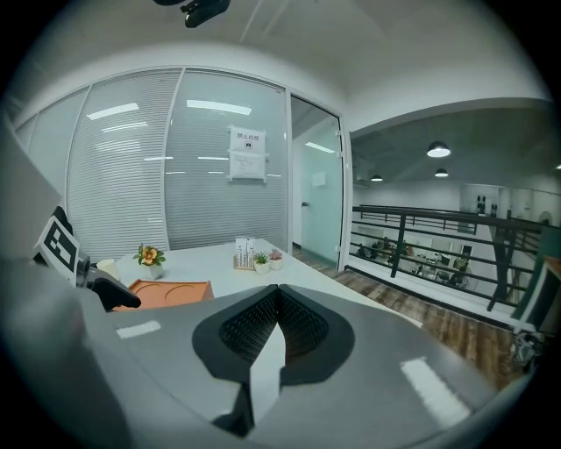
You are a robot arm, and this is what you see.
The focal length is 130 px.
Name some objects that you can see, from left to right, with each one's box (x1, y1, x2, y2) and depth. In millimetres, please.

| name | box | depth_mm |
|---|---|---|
| white paper sign | [230, 125, 266, 155] | 1024 |
| white paper sign | [230, 151, 266, 179] | 1041 |
| small green potted plant | [254, 252, 270, 274] | 507 |
| pink potted succulent | [269, 249, 283, 270] | 528 |
| white paper sign | [312, 172, 326, 187] | 2004 |

